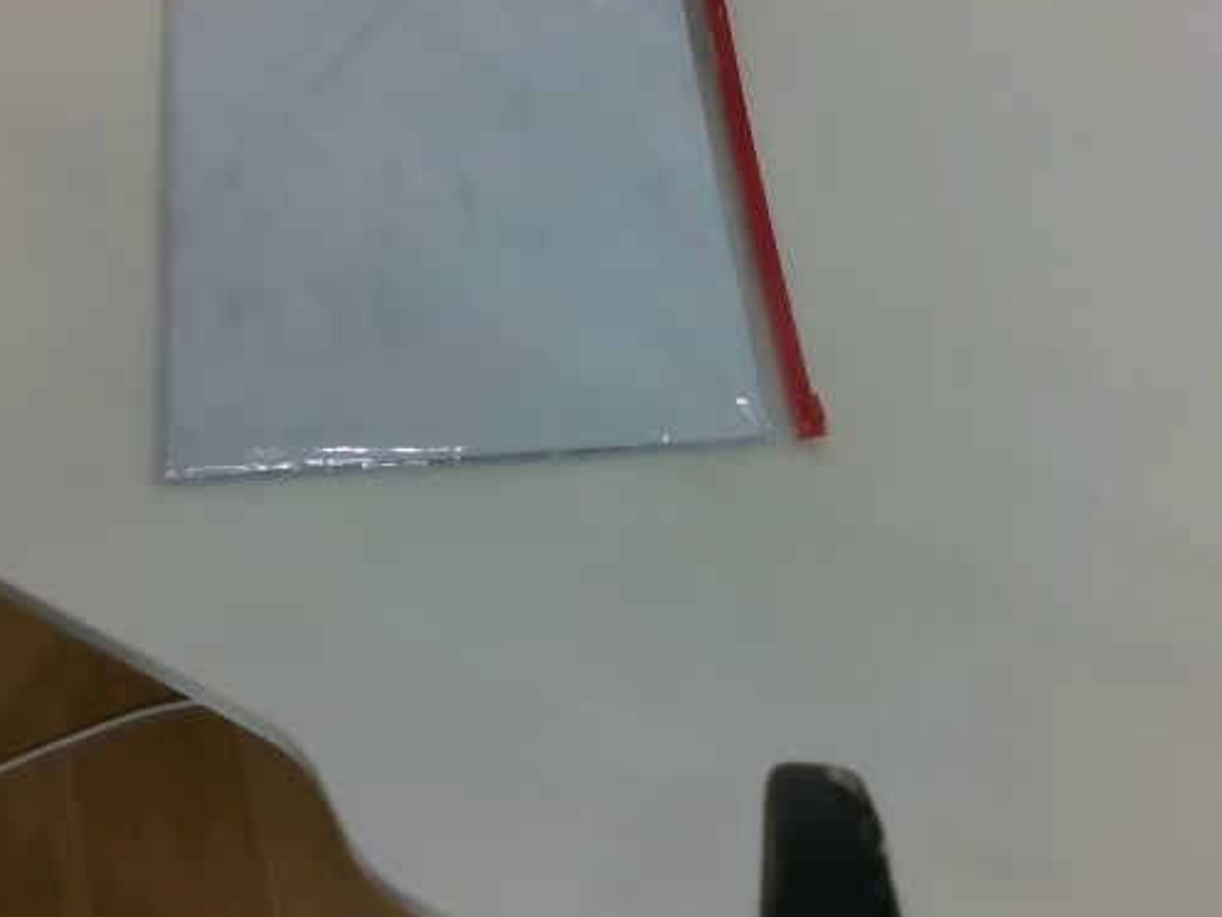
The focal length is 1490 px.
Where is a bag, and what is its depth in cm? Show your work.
Pixel: (432, 173)
Edges: (166, 167), (725, 167)
Size in the image = 725 - 166 = 559 px
Actual size: about 22.1 cm
Depth = focal length * actual size / size in the image = 1490 * 22.1 / 559 = 58.9 cm
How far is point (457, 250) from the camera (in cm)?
57.7
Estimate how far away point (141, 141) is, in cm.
59.5
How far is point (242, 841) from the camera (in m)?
1.32
